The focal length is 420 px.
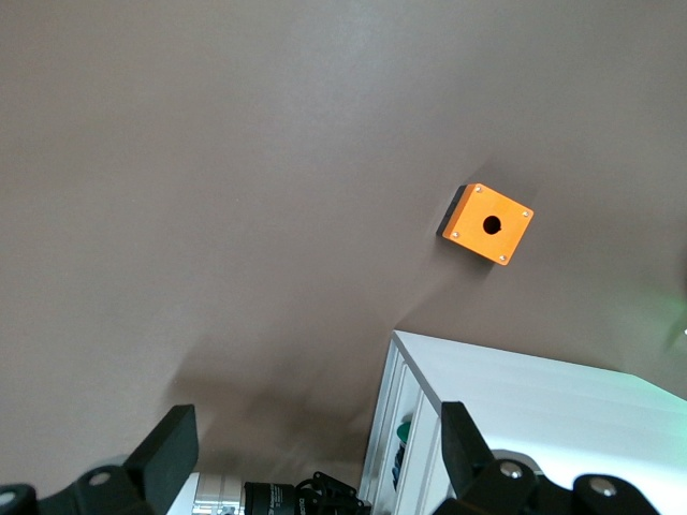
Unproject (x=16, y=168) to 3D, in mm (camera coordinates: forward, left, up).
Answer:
(504, 403, 111)

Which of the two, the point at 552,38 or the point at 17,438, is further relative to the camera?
the point at 17,438

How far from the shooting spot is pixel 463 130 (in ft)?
1.715

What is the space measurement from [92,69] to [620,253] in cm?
71.2

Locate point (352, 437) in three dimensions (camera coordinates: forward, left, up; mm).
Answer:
(578, -9, -249)

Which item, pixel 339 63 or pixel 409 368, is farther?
pixel 339 63

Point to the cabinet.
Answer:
(538, 428)

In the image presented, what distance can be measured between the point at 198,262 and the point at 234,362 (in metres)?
0.141

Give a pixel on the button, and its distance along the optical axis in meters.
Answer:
(404,430), 0.439 meters

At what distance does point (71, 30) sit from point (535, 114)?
571mm

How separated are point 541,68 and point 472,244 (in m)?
0.245

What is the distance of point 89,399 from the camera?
0.550 m

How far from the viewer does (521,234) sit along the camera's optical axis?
1.582ft

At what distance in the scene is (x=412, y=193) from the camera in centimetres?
53.1

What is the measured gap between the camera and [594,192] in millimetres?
542

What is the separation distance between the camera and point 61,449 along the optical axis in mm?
558

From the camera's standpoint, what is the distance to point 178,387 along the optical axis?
1.819 ft

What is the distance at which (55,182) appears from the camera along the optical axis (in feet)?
1.668

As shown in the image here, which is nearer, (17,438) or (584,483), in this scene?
(584,483)
